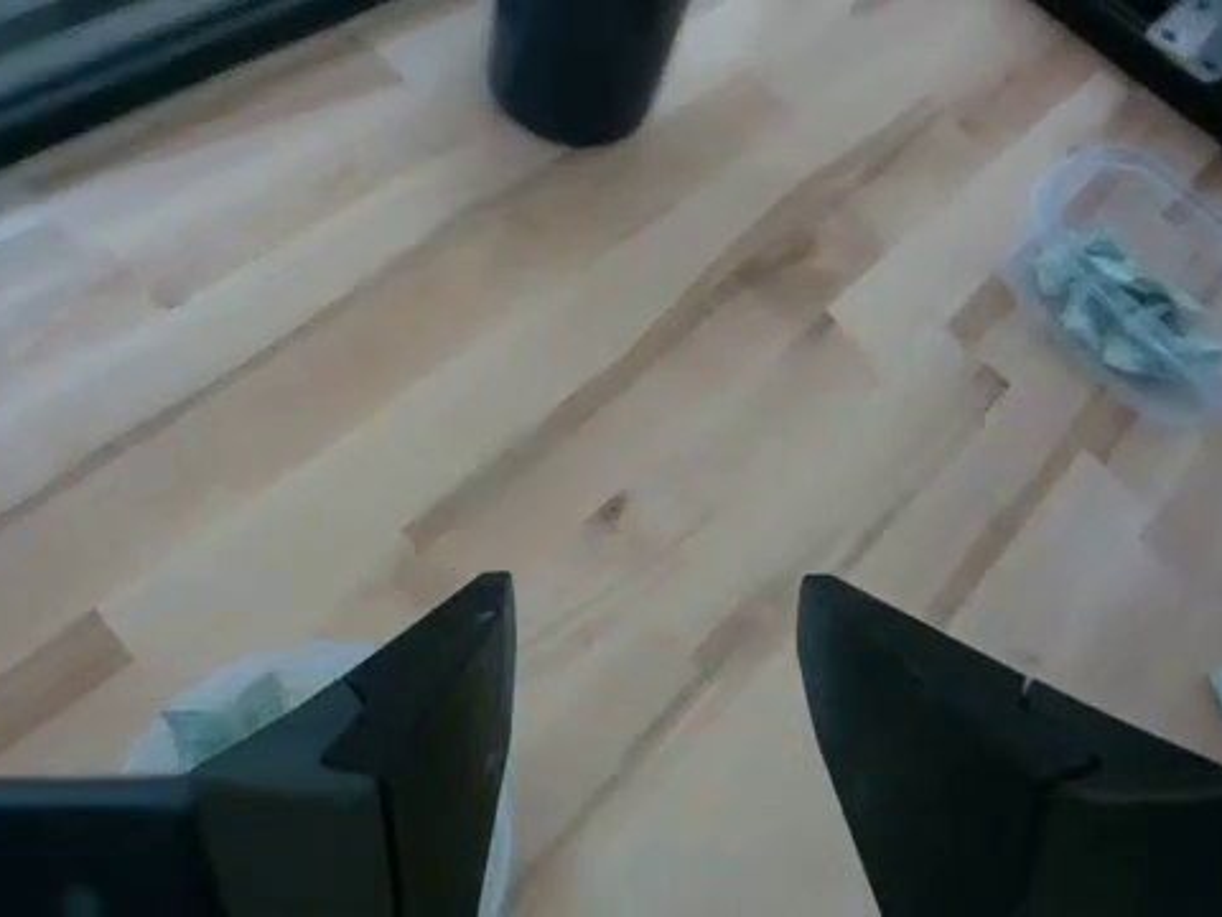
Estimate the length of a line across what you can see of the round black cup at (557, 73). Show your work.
Physical span: about 8.3 cm
Edges: (490, 73), (663, 73)
Span in the image = 663 - 490 = 173 px
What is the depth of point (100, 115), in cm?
35.6
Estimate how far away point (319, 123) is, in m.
0.38
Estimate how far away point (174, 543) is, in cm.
29.2
